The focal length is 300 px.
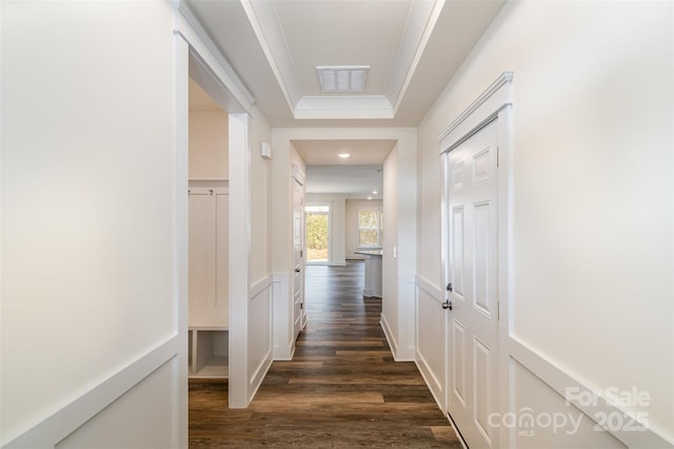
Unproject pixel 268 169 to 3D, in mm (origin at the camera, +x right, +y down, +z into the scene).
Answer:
(-702, -563, 3018)

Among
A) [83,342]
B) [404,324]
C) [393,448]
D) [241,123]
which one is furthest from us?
[404,324]

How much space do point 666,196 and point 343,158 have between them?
3534mm

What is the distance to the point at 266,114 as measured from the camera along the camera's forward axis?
110 inches

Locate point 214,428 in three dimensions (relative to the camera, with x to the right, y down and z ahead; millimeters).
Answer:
(-880, 1461, 2127)

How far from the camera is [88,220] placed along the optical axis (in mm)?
926

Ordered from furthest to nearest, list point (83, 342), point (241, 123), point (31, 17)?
point (241, 123) → point (83, 342) → point (31, 17)

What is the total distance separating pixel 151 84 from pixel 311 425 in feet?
7.55

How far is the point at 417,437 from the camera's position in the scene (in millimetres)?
2020

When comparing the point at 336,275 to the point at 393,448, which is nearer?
the point at 393,448

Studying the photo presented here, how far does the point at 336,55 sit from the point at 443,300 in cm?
203

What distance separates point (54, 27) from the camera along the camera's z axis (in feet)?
2.68

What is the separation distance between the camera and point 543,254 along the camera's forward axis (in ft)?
3.83

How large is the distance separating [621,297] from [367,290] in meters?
5.69

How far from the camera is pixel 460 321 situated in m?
2.02

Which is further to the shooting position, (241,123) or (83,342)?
(241,123)

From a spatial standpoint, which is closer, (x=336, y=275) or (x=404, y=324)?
(x=404, y=324)

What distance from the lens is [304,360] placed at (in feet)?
10.5

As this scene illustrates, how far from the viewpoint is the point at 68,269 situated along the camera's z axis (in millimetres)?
865

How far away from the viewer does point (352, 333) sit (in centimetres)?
404

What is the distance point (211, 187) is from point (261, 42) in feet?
5.43

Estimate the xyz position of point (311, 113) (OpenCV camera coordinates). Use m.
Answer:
(-0.25, -1.09, 2.91)

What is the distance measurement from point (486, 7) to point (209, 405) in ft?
10.5
